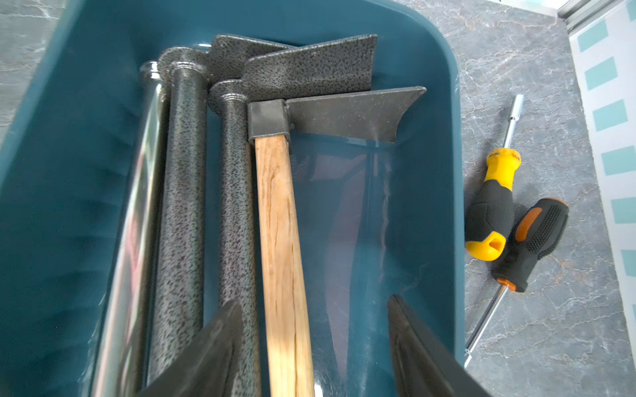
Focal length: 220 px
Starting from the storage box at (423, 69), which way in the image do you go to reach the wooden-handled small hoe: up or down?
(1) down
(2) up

(1) down

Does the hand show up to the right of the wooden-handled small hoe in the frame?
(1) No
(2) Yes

(2) Yes

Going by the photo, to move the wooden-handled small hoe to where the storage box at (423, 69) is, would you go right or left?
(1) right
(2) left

(1) right

